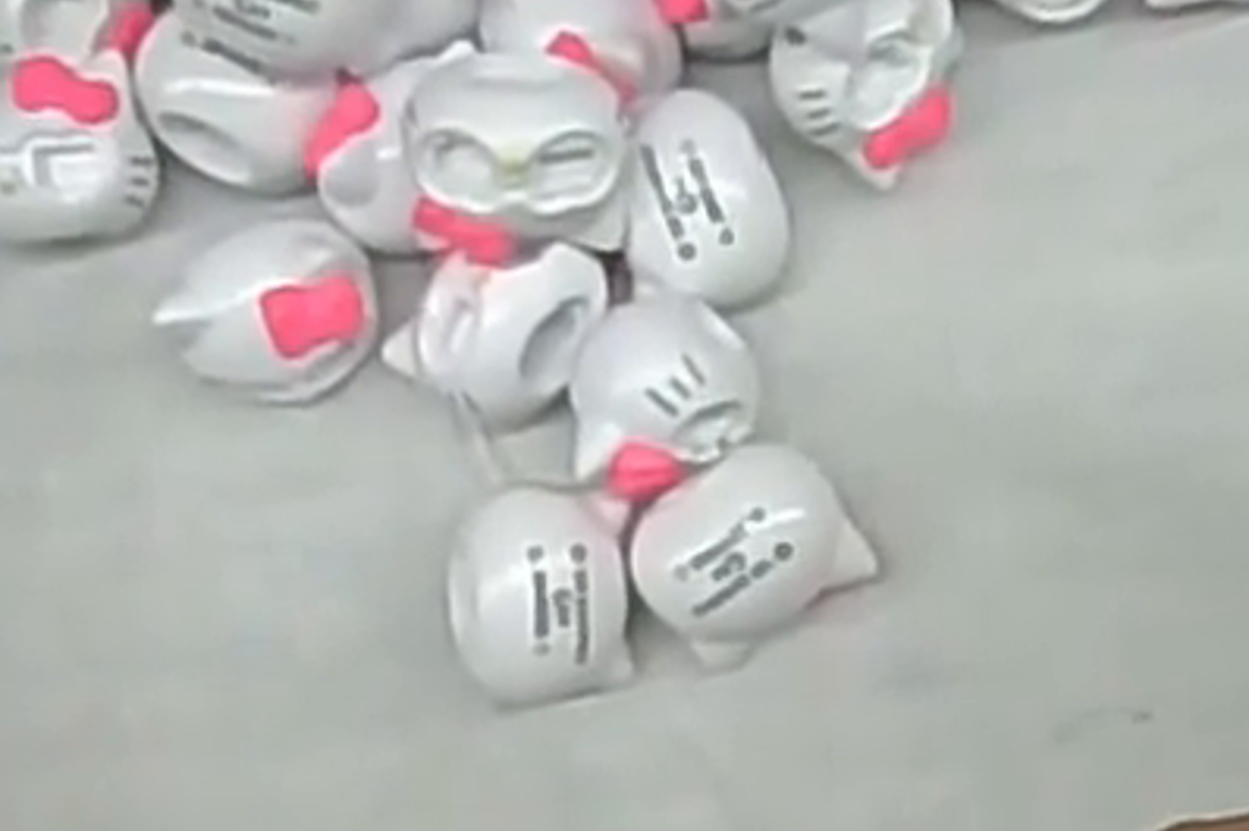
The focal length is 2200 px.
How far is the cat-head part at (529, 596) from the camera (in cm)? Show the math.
Edge pixels: (536, 485), (536, 705)
Physical size ≈ 2.6 cm
Size in pixels = 705 - 485 = 220 px
Depth = focal length · physical size / size in pixels = 2200 · 2.6 / 220 = 26.0 cm
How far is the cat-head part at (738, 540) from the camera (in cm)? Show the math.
Edge pixels: (644, 607), (838, 492)
Physical size ≈ 2.7 cm
Size in pixels = √((838 - 644)² + (607 - 492)²) = 226 px
Depth = focal length · physical size / size in pixels = 2200 · 2.7 / 226 = 26.3 cm
